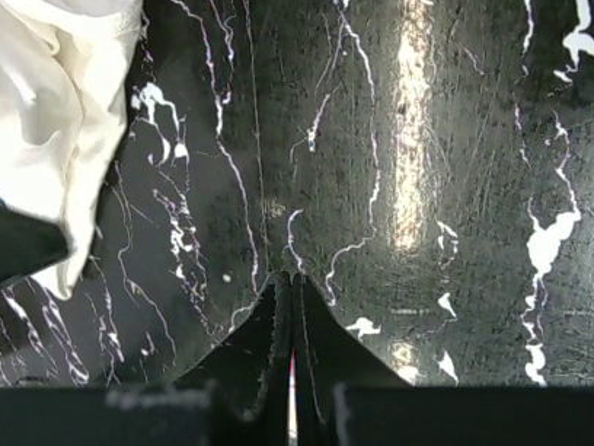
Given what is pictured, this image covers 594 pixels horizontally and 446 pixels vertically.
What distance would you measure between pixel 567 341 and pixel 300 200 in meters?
0.123

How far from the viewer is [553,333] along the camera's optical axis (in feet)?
0.724

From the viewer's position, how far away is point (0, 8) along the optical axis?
0.263 meters

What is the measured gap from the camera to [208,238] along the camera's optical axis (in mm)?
306

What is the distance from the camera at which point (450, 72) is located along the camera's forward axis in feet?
0.641

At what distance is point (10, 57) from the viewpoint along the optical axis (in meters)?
0.274

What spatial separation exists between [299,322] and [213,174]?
7.23 inches

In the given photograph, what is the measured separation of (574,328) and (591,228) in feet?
0.143

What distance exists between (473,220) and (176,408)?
0.198 m

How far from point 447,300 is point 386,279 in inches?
1.11

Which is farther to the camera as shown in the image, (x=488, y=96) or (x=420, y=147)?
(x=420, y=147)

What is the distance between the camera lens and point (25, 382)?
1.820ft

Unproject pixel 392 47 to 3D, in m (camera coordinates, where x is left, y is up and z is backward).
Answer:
(-0.034, 0.063, -0.202)

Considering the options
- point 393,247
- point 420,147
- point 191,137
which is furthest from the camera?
point 191,137

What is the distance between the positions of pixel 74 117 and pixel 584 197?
0.796 ft

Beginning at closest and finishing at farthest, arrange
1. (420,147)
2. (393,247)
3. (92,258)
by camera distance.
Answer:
1. (420,147)
2. (393,247)
3. (92,258)

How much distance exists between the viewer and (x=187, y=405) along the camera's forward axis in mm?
34

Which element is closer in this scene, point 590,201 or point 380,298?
point 590,201

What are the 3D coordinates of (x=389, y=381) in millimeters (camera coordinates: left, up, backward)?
(-13, -22, -80)

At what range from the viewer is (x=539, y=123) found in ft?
0.615

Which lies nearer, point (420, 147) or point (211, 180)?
point (420, 147)

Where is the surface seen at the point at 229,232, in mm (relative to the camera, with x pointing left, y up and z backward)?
(35, -5, -295)

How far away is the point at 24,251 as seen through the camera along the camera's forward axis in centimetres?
24.3
